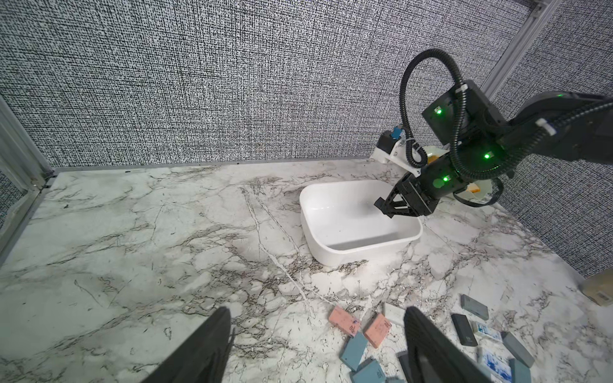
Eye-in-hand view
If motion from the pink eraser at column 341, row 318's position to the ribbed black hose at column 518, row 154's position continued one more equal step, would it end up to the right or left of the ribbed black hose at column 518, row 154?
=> right
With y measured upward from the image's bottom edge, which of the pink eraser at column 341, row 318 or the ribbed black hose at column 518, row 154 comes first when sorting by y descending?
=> the ribbed black hose
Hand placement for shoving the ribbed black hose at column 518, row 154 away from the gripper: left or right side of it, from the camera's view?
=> left
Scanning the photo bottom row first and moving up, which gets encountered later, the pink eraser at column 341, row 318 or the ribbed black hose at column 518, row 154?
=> the ribbed black hose
